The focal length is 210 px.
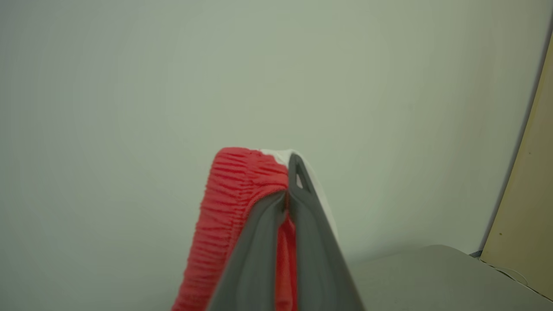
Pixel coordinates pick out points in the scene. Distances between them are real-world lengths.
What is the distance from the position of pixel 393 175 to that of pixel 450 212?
368 millimetres

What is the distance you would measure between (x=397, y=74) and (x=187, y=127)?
0.502m

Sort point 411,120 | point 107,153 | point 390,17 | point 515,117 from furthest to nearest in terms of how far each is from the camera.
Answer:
point 515,117
point 411,120
point 390,17
point 107,153

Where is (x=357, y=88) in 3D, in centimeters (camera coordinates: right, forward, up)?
(18.9, 50.1, 15.5)

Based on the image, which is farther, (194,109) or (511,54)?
(511,54)

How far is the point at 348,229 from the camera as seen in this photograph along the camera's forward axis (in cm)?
65.1

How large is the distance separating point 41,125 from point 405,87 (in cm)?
77.4

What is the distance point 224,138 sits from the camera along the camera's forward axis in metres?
0.456

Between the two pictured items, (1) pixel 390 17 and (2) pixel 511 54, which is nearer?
(1) pixel 390 17

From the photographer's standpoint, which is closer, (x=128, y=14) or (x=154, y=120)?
(x=128, y=14)

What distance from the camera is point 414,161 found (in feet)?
2.086

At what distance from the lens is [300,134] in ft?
1.646

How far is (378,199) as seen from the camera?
64.5 cm

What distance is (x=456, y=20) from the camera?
0.517 metres

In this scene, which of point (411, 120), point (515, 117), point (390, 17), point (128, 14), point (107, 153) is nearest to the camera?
point (128, 14)

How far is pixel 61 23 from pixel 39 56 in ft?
0.218

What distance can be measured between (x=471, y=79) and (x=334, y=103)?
1.515 feet

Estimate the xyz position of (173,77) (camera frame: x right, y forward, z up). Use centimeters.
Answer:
(-19.0, 39.0, 14.1)

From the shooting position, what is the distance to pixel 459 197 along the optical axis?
77.1 cm

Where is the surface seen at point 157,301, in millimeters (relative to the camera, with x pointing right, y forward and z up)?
(-311, 544, -382)

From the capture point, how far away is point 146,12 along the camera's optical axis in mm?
339

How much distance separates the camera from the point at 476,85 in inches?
24.39

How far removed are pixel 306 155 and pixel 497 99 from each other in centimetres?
69.0
